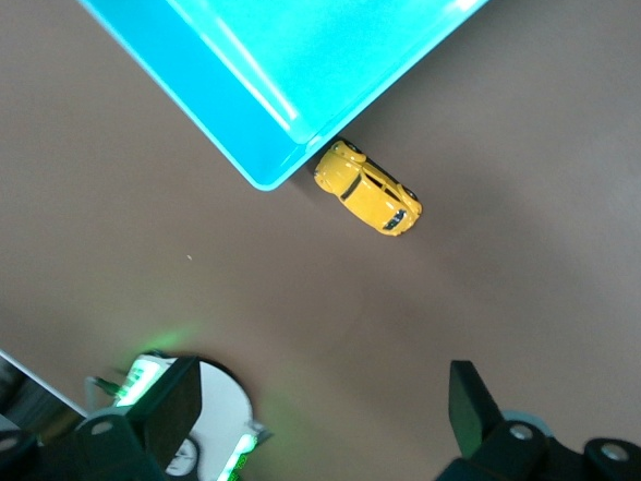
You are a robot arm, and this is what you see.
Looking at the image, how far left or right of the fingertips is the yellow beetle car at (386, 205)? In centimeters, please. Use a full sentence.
The side-to-side move that centers the gripper on the yellow beetle car at (386, 205) is 4 cm right.
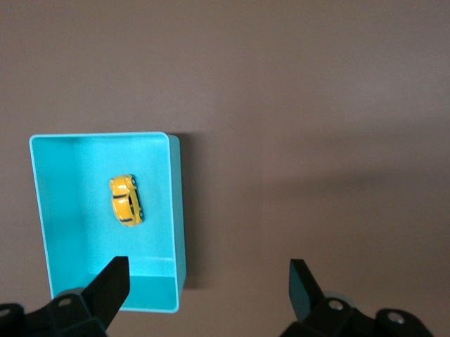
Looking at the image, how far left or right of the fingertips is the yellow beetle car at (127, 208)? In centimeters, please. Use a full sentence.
The side-to-side move that centers the gripper on the yellow beetle car at (127, 208) is 18 cm left.
